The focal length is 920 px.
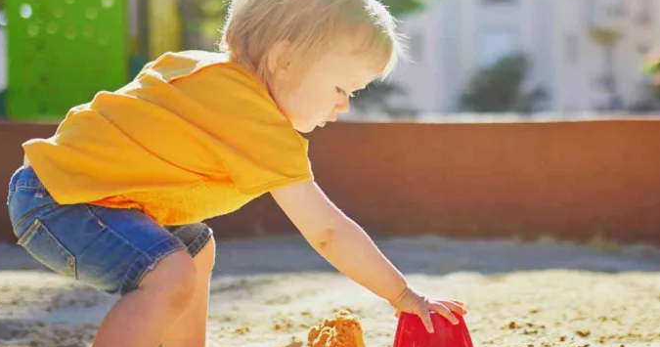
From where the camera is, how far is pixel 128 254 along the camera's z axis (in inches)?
67.4

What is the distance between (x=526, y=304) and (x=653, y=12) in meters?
27.6

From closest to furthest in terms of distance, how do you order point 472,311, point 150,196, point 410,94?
point 150,196 → point 472,311 → point 410,94

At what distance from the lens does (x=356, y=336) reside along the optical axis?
7.07ft

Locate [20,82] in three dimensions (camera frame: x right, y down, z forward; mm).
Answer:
(-2017, -592, 5971)

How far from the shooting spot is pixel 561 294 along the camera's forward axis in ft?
9.98

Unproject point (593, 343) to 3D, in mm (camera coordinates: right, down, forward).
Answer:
(664, 430, 2328)

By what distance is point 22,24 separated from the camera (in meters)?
5.94

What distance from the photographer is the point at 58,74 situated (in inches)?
233

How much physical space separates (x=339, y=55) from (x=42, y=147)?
2.05 ft

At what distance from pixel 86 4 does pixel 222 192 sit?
14.4 ft

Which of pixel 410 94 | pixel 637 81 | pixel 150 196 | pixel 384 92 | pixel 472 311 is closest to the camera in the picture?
pixel 150 196

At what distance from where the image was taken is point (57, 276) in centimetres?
340

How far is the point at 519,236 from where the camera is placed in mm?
4448

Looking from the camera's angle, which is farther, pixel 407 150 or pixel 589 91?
pixel 589 91

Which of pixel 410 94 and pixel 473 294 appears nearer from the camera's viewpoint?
pixel 473 294

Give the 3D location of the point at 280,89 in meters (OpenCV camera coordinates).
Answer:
(-0.10, -0.17, 1.89)

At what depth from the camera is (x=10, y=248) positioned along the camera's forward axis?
416 centimetres

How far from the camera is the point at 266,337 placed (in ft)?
8.60

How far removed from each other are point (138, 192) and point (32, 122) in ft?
9.03

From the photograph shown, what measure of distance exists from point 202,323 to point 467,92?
69.7 ft

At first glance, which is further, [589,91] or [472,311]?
[589,91]

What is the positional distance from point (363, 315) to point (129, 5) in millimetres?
4236
